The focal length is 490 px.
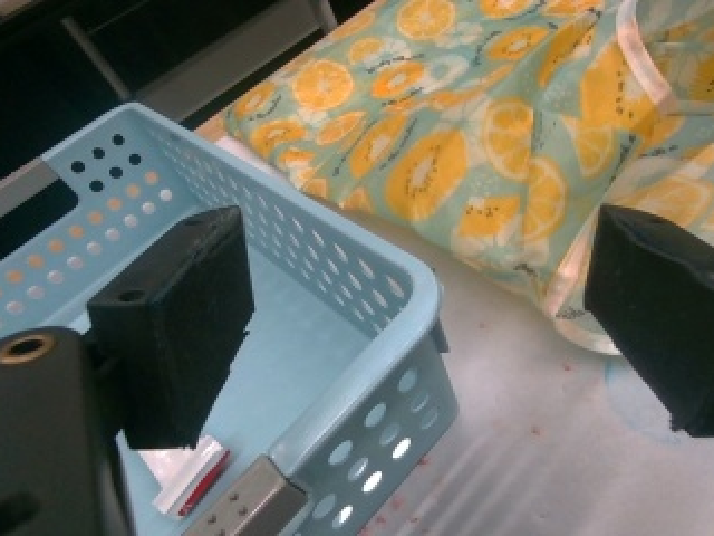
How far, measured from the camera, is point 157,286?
77mm

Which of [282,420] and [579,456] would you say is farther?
[282,420]

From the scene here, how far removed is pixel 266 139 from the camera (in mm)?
381

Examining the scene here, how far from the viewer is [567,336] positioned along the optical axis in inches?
7.21

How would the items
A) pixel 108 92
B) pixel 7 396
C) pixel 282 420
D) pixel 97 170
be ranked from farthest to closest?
1. pixel 108 92
2. pixel 97 170
3. pixel 282 420
4. pixel 7 396

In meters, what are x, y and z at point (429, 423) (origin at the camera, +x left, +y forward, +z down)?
(-0.026, 0.170, 0.055)

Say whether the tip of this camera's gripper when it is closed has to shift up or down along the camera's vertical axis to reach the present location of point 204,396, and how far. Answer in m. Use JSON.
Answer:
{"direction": "down", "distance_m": 0.027}

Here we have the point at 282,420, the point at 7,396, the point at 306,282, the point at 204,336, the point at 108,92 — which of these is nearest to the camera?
the point at 7,396

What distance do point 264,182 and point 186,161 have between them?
11.3 cm

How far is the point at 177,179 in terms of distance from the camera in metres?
0.346

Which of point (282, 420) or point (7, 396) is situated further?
point (282, 420)

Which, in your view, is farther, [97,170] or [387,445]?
[97,170]

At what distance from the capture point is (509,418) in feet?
0.594

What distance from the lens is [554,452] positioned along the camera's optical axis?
0.167 meters

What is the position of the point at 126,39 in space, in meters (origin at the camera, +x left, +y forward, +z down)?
(0.676, 1.476, -0.673)

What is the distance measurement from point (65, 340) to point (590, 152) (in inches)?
8.20

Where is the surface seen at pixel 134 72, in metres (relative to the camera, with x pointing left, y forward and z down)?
(0.672, 1.526, -0.595)

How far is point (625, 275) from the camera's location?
0.295 feet

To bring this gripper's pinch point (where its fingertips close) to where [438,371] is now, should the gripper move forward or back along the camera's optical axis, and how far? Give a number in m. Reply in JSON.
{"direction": "forward", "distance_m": 0.049}

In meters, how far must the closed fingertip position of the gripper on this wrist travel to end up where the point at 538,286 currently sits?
0.102

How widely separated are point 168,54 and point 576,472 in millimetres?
1728

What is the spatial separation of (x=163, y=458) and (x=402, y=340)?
146 millimetres

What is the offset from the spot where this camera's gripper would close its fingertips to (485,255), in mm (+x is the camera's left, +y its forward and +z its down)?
(-42, 98, -1)

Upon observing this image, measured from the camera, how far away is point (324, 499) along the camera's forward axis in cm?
14.2

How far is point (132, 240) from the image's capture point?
34.7cm

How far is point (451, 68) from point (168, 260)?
326 mm

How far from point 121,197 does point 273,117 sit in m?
0.131
